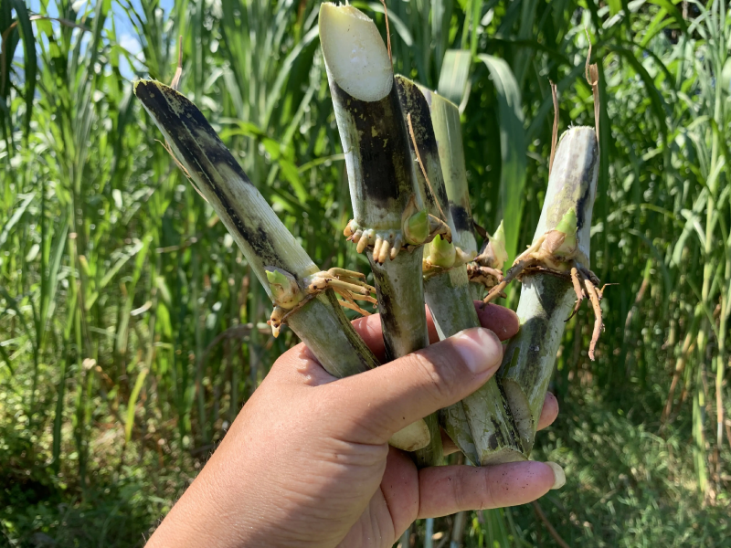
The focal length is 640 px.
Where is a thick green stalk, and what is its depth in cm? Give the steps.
Position in the image: (377, 179)
Edges: (344, 7), (432, 464)
Span in the image = sqrt((432 - 344)**2 + (464 - 7)**2) = 465 px
Real span ~ 18.5 cm
Depth = focal length * real span / span in the image = 640 * 18.5 / 465 = 25.5 cm
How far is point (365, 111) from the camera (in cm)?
24.3
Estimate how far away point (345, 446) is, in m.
0.31
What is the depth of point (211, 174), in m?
0.27
